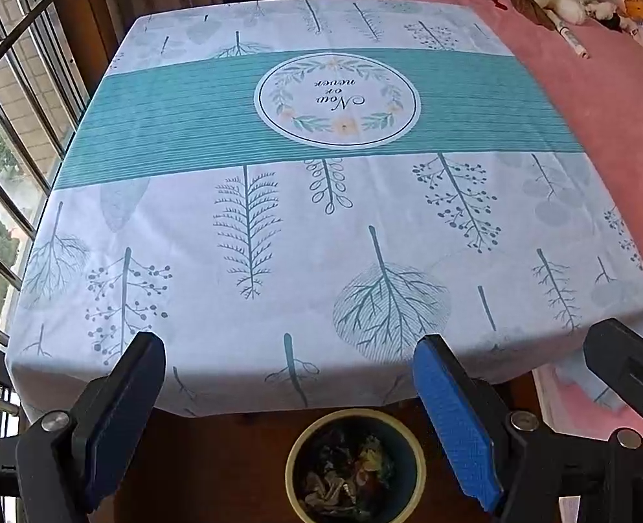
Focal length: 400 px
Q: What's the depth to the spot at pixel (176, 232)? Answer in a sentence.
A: The spot at pixel (176, 232) is at a depth of 35.3 centimetres.
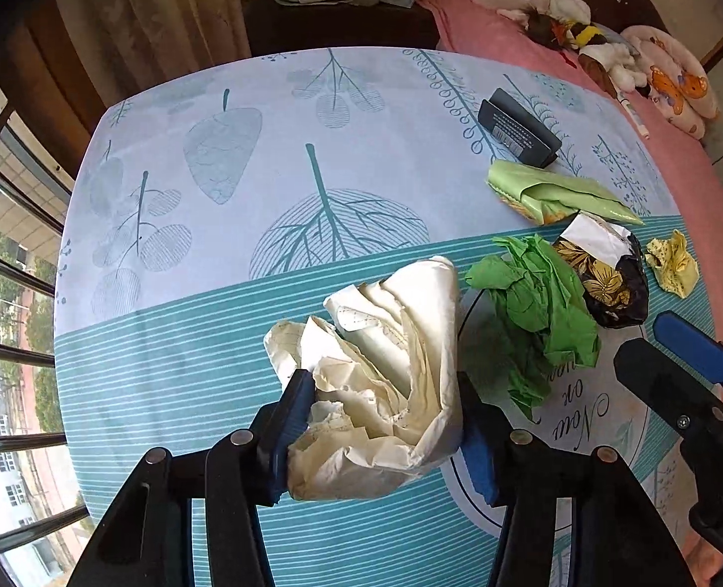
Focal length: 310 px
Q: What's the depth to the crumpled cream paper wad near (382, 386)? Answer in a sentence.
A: The crumpled cream paper wad near (382, 386) is at a depth of 9.8 centimetres.
